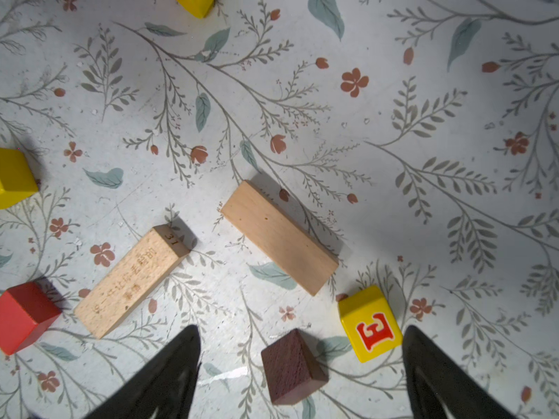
[request] After mirroring the image left-to-right, is the yellow cube at column 366, row 315 on the right or left side?
[reply] left
[request] To move the flowered table cover at column 440, row 128 toward the middle of the image, do I slide it left or right?
[reply] left
